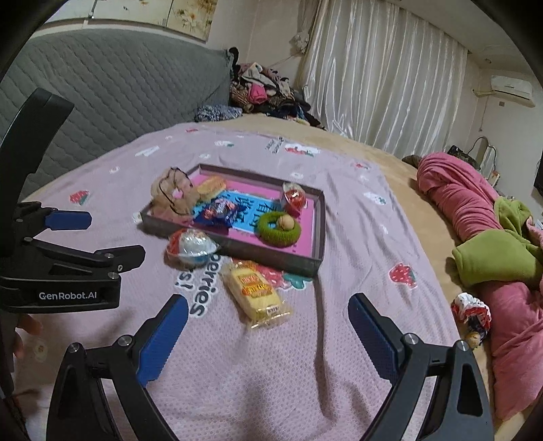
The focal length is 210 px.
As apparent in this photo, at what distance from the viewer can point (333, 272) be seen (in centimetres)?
30.6

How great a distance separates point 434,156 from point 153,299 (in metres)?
1.067

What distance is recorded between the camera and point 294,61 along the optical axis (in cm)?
189.1

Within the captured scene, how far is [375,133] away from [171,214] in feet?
8.823

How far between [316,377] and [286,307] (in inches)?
3.40

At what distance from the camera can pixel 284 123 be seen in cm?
132.3

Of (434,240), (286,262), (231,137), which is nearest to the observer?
(286,262)

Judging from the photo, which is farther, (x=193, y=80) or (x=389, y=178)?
(x=193, y=80)

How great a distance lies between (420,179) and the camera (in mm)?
718

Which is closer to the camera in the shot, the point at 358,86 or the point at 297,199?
the point at 297,199

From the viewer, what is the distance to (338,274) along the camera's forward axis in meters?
0.303

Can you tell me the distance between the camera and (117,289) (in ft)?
0.297

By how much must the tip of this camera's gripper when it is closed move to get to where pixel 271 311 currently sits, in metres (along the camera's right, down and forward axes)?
(0.000, 0.041, 0.078)

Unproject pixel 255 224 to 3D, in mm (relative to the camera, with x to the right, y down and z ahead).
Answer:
(-26, -24, 373)

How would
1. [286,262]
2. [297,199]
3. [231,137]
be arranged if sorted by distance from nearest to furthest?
[286,262] → [297,199] → [231,137]

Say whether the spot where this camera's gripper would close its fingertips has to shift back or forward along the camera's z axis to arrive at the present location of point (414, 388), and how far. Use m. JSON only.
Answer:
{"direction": "back", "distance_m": 0.088}

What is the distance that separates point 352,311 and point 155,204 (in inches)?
13.55

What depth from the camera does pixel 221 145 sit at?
66.3 cm

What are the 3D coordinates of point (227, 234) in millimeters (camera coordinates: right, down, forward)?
(-70, -4, 337)

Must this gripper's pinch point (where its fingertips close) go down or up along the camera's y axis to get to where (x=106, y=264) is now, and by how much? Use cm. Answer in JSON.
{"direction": "up", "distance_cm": 1.9}

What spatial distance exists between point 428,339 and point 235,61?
2354 millimetres

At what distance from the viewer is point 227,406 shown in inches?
5.47

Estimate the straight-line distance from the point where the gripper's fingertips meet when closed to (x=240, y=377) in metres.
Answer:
0.109

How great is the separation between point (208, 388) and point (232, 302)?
109 millimetres

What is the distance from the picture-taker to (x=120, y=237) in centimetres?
28.4

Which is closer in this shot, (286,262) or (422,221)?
(286,262)

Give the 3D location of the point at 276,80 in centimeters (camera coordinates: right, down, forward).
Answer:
(6.2, -156.3, 165.4)
